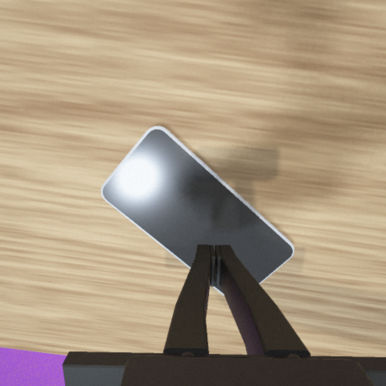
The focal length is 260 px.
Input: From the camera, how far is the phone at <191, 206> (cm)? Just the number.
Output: 21.0
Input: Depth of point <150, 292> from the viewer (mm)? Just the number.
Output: 245
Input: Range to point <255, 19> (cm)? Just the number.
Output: 17.8
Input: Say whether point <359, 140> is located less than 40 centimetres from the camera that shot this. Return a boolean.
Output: True
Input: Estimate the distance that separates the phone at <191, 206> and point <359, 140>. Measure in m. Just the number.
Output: 0.138
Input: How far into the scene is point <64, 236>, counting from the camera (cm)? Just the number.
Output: 22.9
